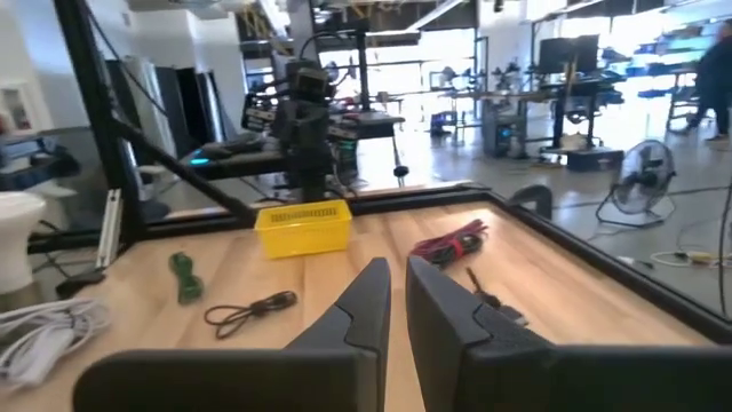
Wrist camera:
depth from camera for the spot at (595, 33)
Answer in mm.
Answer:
3959 millimetres or so.
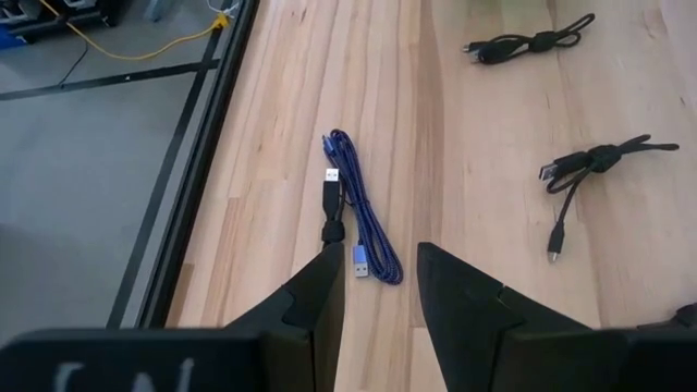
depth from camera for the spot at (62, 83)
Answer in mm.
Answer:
2300 millimetres or so.
